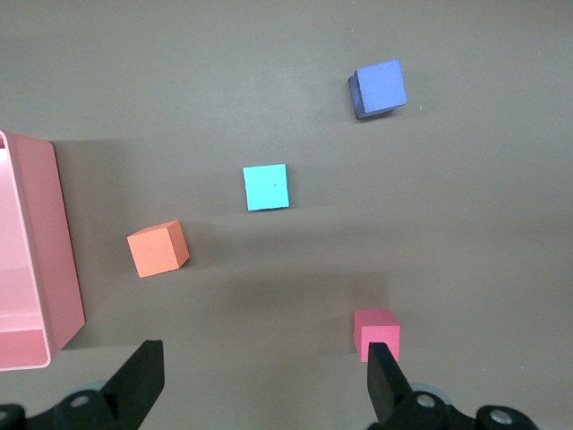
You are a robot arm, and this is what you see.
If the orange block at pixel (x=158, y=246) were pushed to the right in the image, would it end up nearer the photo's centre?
yes
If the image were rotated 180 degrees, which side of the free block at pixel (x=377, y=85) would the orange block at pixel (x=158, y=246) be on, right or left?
right
